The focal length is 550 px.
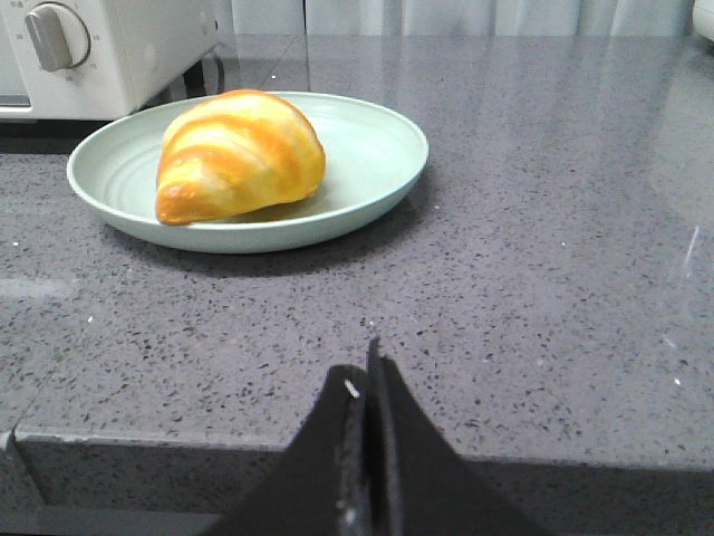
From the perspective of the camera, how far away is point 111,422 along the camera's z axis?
0.597ft

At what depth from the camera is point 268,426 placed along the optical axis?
18.0 centimetres

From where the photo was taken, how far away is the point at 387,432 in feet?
0.28

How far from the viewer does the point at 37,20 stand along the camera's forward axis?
304 mm

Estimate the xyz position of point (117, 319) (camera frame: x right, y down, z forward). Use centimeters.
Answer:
(-9.7, 2.7, 22.7)

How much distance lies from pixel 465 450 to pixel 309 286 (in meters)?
0.10

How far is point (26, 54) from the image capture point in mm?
330

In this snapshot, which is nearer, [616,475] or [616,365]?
[616,475]

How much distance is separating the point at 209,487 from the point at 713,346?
0.19 m

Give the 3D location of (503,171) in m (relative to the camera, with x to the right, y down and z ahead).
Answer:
(0.095, -0.053, 0.348)

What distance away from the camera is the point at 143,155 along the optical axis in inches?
13.38

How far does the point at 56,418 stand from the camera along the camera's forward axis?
7.24 inches

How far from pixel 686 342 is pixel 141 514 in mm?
210

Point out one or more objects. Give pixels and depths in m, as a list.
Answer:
- plate (379,168): 0.335 m

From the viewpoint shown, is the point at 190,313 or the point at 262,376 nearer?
the point at 262,376

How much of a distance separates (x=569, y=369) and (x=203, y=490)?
5.31 inches

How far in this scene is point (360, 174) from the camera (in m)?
0.33
